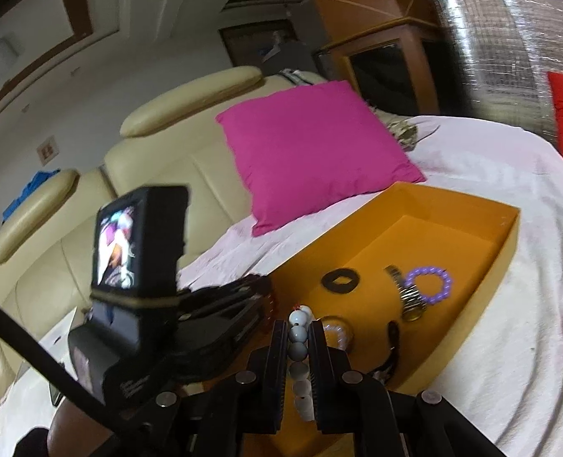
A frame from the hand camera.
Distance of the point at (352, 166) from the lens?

0.507m

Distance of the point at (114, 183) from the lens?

0.697m

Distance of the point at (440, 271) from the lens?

0.249m

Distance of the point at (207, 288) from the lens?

0.217m

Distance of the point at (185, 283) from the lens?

0.535m

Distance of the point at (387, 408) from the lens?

0.054m

